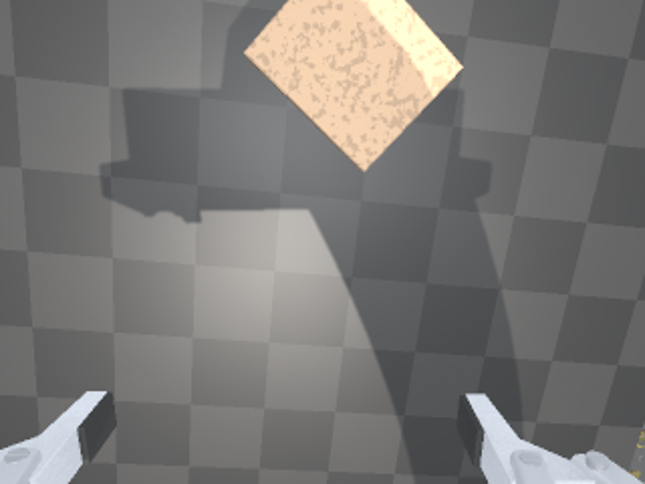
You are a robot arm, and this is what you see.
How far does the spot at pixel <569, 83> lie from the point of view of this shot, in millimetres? 247 mm
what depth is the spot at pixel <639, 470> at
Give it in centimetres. 146.8 cm
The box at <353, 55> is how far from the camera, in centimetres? 21.6 cm
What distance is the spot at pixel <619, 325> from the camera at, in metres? 0.282 m
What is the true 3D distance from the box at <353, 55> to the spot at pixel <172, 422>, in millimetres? 236 mm
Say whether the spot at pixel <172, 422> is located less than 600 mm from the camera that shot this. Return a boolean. True
